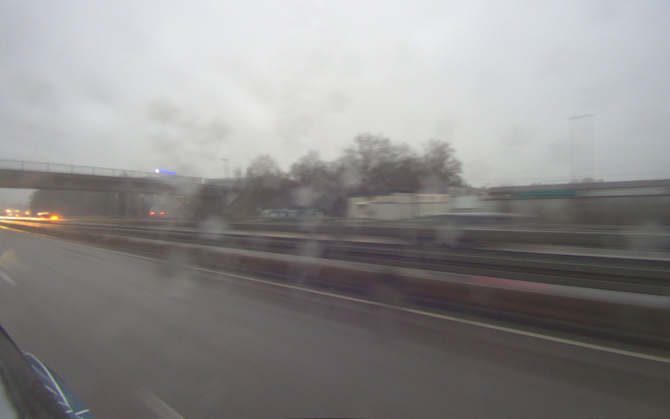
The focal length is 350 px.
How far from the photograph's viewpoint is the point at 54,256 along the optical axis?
1273 cm

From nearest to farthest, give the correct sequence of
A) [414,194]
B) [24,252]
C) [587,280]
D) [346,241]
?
[587,280] → [346,241] → [24,252] → [414,194]

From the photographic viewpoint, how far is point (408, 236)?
6.72 m

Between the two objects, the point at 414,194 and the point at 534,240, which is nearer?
the point at 534,240

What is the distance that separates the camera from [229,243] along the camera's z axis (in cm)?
1014

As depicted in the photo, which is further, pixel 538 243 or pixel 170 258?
pixel 170 258

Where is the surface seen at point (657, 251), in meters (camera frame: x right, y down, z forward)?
(4.18, 0.53, 4.45)

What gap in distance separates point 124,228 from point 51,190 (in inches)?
1751

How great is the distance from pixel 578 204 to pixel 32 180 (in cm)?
5764

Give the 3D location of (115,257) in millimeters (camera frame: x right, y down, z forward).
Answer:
(-7450, 1651, 12095)

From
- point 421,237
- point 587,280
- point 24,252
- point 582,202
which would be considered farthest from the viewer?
point 582,202

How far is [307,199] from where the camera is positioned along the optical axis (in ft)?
153

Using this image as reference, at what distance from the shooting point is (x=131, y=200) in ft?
175

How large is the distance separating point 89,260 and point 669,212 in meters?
31.4

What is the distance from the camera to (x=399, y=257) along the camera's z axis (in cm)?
657

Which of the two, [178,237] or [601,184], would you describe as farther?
[601,184]

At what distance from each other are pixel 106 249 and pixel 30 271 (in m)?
5.79

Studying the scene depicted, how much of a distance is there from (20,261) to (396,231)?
476 inches

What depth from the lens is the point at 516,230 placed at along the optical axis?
5.40 m

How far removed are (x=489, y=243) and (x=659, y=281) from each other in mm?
2097

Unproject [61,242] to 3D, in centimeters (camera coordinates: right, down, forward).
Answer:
(-1502, 185, 1945)

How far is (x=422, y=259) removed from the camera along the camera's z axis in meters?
6.24

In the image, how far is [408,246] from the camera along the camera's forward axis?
23.7 feet
